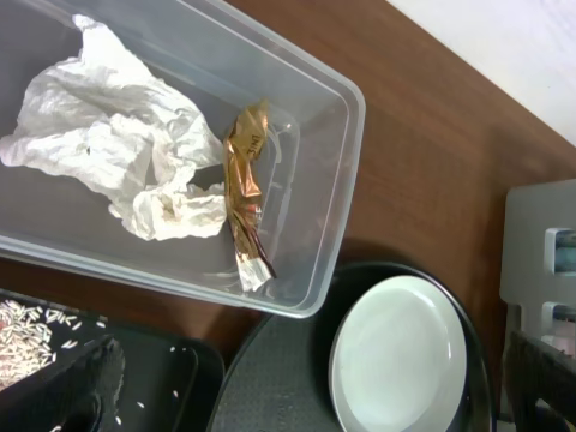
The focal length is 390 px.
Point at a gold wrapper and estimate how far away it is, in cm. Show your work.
Position in the image: (247, 137)
Endpoints: (244, 109), (252, 289)
Apparent size = sqrt((252 - 244)^2 + (289 - 109)^2) = 180 px
Actual size ≈ 15.2 cm
Depth = focal length * actual size / apparent size = 390 * 15.2 / 180 = 32.9 cm
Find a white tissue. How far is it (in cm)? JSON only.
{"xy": [106, 120], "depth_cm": 26.3}
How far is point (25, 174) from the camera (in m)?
0.272
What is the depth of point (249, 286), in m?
0.327
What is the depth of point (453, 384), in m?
0.444
